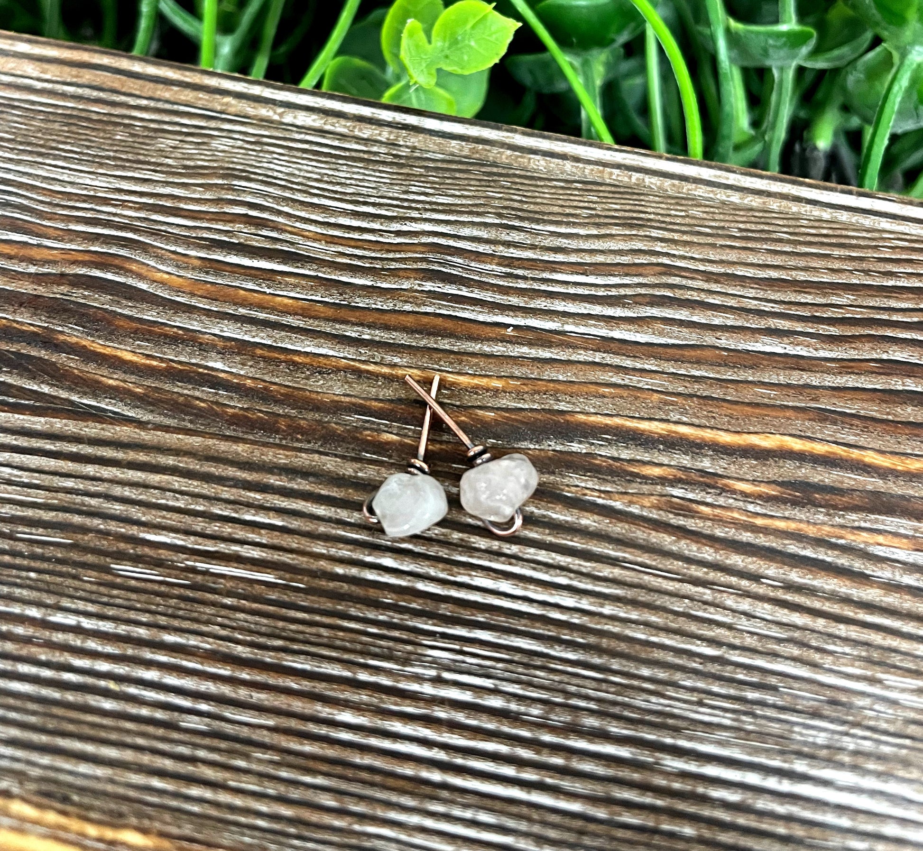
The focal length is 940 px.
The physical length of the stud earring seen at (489, 477) comes to roughly two centimetres.
Measured from the camera, the earring post seen at (427, 420) is eleven centimetres away.
From the lens, the stud earring seen at (489, 477) is about ten centimetres away.
